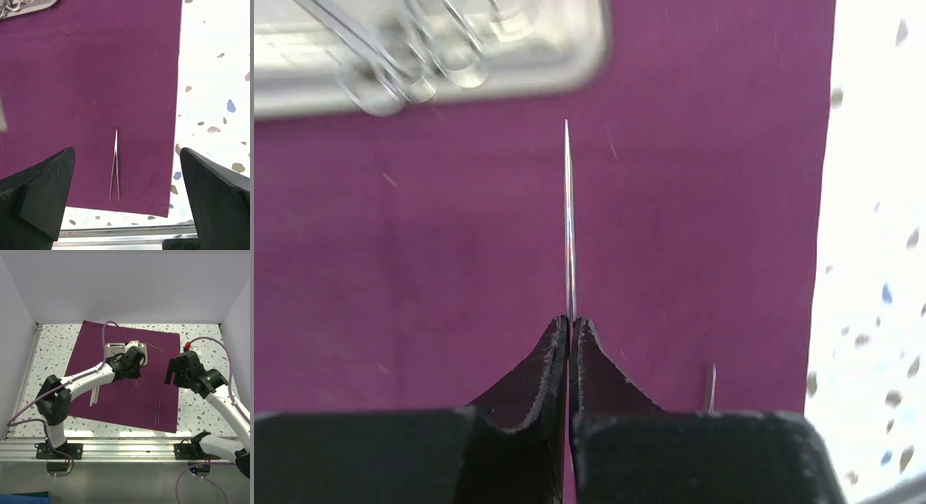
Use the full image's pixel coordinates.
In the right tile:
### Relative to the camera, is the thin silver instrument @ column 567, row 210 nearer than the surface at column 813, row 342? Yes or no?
Yes.

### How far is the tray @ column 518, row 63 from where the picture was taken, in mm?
234 mm.

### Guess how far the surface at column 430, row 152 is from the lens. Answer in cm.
22.7 cm.

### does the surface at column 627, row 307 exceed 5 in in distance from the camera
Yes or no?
Yes.

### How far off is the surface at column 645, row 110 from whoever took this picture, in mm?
262 mm.

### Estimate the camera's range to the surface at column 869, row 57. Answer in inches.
12.3 in.

